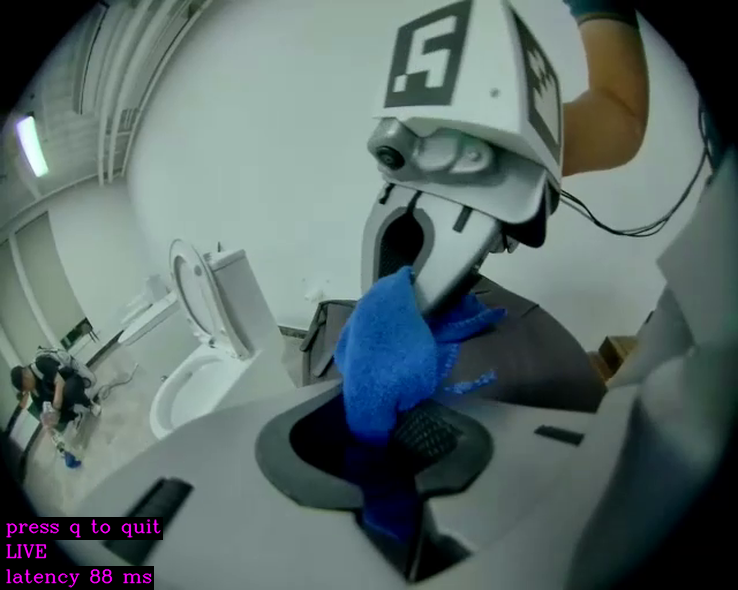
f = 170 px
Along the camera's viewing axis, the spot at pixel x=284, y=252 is 0.833m out.
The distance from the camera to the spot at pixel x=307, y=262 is 0.821m.
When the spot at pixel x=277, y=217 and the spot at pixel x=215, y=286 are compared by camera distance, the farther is the spot at pixel x=277, y=217.
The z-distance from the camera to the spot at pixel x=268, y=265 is 0.898m.
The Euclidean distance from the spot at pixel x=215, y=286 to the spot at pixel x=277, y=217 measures 0.506m.
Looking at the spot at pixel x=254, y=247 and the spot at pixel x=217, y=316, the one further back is the spot at pixel x=254, y=247.
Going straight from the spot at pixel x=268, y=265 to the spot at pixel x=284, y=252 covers 0.157m.
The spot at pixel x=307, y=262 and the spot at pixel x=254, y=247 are 0.368m apart.
